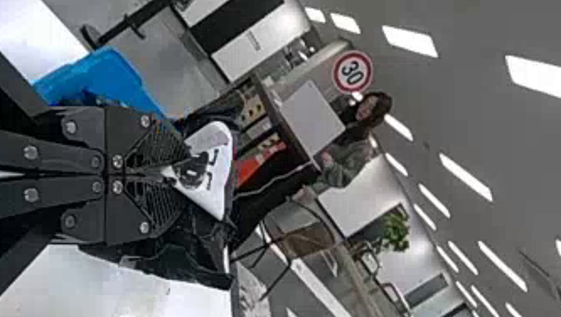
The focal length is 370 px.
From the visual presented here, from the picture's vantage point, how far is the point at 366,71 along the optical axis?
145.17 inches

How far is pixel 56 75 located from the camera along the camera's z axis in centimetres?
40.7

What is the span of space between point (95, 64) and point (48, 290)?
37.9cm

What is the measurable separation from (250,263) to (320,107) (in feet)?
5.330

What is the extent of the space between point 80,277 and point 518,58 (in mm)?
3183

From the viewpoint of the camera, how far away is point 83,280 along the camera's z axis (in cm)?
37.1

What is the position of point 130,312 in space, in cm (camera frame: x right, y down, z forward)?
(-16.2, 16.7, 39.8)

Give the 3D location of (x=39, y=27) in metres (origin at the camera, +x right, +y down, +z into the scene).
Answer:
(-0.384, -0.209, 0.614)

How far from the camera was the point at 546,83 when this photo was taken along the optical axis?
8.254 feet

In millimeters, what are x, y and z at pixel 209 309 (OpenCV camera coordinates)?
(-105, 225, 543)

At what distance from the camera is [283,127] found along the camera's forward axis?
6.148 feet

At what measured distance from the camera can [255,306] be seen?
256.8cm

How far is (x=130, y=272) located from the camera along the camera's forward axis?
17.38 inches

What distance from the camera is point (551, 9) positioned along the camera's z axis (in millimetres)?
2242

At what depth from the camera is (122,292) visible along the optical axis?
40.6 centimetres

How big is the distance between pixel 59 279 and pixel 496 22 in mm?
3276
